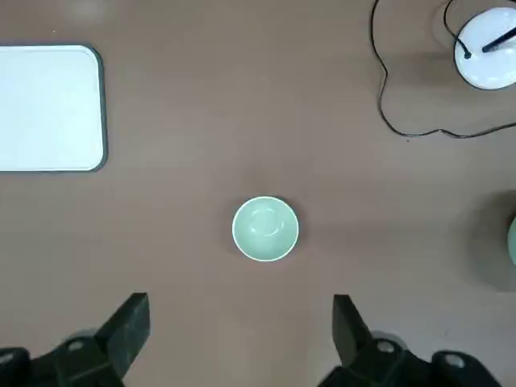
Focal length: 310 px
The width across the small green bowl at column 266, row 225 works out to 0.124 m.
